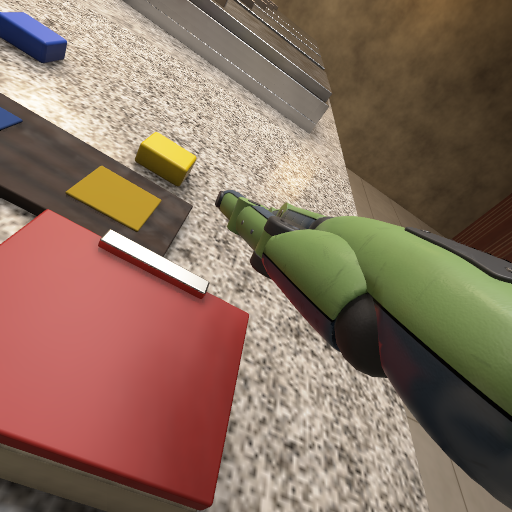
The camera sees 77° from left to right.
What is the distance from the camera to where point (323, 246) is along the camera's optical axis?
0.10 m

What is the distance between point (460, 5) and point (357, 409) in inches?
197.93

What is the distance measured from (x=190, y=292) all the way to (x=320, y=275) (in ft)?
0.60

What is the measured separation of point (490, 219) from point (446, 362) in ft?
20.20

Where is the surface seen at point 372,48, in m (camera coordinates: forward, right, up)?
(4.026, 1.472, 2.622)

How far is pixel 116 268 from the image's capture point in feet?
0.78

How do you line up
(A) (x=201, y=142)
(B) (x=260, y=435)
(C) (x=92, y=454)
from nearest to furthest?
(C) (x=92, y=454) → (B) (x=260, y=435) → (A) (x=201, y=142)

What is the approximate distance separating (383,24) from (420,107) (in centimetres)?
115.5

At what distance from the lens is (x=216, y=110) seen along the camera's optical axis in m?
0.80

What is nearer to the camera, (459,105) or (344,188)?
(344,188)

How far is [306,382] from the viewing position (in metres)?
0.37

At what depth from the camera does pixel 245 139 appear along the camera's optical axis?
0.77 m

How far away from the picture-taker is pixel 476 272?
6.5cm

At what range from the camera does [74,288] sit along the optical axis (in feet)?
0.69

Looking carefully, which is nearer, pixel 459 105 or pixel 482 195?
pixel 459 105

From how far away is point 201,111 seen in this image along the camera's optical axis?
740 millimetres

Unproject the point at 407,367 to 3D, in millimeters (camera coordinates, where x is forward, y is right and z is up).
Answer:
(62, 30, -22)

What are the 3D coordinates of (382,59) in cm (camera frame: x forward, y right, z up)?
(408.2, 162.0, 251.7)

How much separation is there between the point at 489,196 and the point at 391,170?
159.7cm

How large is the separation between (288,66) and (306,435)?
1075mm

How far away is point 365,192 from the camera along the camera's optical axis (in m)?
4.64

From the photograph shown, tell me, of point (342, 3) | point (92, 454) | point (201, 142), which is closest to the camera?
point (92, 454)

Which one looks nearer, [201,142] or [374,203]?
[201,142]
